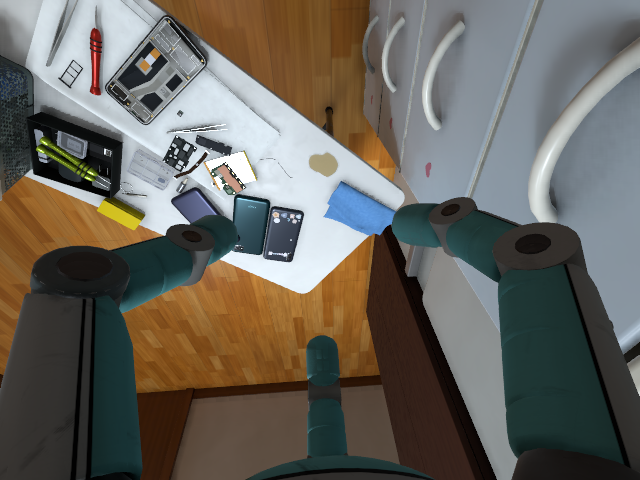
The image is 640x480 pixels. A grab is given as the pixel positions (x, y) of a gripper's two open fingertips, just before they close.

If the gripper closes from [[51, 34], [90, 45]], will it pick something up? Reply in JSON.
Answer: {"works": false, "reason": "finger_hits_object"}

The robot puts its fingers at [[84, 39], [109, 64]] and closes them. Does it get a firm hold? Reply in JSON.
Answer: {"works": true}

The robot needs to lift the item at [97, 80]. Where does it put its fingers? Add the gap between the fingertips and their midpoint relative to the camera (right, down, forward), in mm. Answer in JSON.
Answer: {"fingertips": [[85, 48], [111, 60]], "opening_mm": 34, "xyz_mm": [-329, -275, 415]}

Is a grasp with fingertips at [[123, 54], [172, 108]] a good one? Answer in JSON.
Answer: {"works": true}

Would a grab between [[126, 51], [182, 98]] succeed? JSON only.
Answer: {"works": true}

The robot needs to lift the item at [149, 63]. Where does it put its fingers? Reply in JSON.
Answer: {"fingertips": [[126, 50], [183, 97]]}

